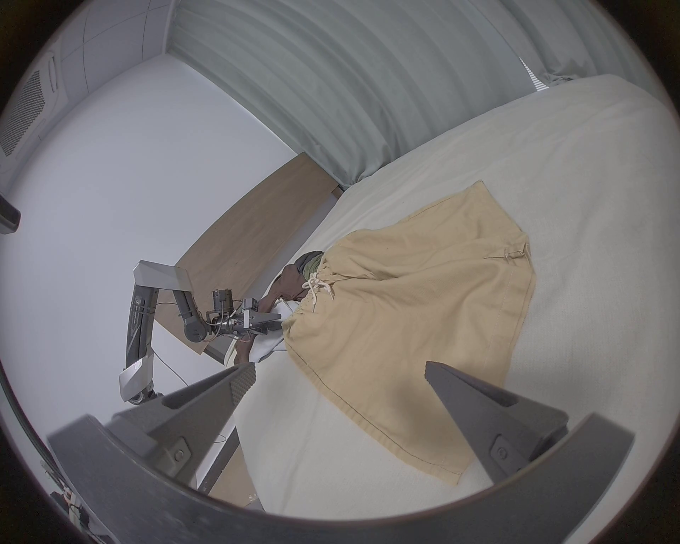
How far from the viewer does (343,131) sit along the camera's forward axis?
105.0 cm

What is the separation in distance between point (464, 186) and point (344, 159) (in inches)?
44.57

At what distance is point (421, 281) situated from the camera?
0.213 m

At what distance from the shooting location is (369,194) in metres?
0.836

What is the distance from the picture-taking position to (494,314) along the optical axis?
13.6cm

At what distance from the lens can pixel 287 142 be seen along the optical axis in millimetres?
1251

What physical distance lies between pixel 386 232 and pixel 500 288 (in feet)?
0.931

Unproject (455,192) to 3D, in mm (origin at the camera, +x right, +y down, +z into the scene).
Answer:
(258, -178, 344)

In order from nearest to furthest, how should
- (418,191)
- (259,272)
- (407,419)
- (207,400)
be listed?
(207,400) < (407,419) < (418,191) < (259,272)

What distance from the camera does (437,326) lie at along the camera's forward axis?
190mm

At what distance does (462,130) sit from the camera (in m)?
0.584

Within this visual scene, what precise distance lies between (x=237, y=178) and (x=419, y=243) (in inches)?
49.17

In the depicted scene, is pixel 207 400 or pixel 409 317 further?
pixel 409 317

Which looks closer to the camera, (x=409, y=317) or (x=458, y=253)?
(x=458, y=253)

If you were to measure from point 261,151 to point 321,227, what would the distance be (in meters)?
0.814

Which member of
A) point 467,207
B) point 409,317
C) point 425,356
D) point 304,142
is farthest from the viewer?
point 304,142

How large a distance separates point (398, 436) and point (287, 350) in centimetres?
30.6

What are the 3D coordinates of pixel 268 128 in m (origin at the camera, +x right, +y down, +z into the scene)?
(-0.565, -1.158, 1.187)

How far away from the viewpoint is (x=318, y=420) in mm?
220

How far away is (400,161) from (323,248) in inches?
27.87

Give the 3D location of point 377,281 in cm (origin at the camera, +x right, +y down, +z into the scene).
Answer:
(5.9, 1.4, 28.1)

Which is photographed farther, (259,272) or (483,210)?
(259,272)

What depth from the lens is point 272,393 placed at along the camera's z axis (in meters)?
0.339
